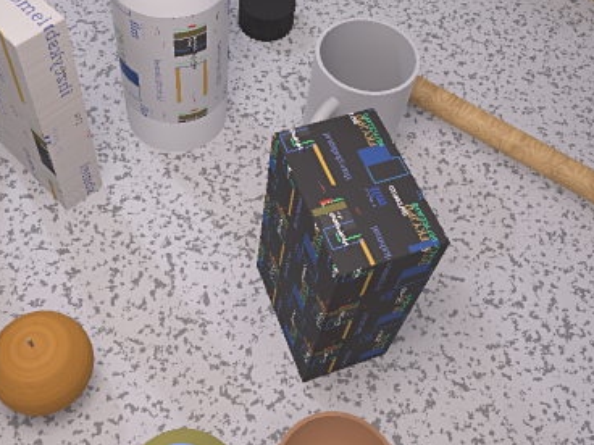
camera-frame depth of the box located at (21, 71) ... 42 centimetres
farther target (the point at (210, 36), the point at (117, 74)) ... the point at (117, 74)
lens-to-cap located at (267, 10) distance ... 66 centimetres
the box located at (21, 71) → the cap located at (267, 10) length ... 30 centimetres
